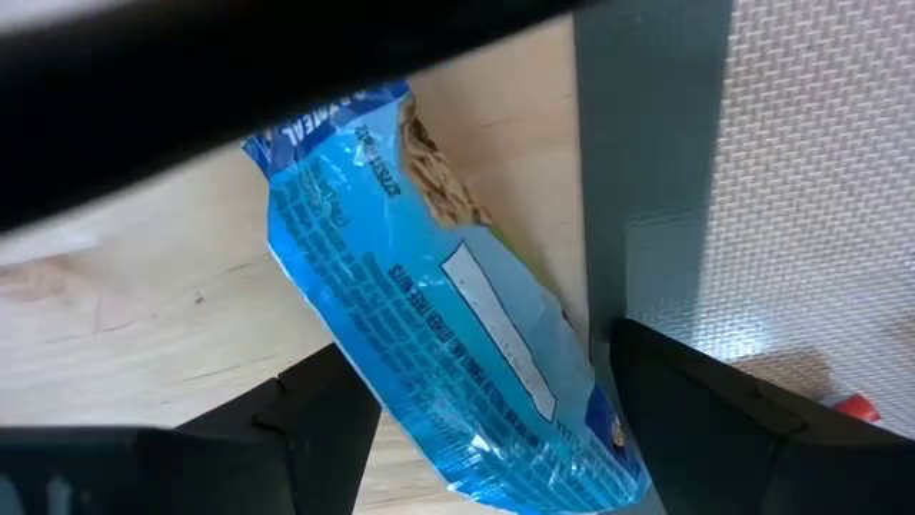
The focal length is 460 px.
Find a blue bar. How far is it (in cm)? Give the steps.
Location: (445, 322)
Opposite edges: (363, 378), (525, 264)
Size in pixels = √((525 - 363)² + (378 - 264)²) = 198 px
Physical size ≈ 3.5 cm
Depth = focal length · physical size / size in pixels = 460 · 3.5 / 198 = 8.1 cm
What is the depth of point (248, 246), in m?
0.097
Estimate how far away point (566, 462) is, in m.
0.099
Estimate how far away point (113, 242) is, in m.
0.095
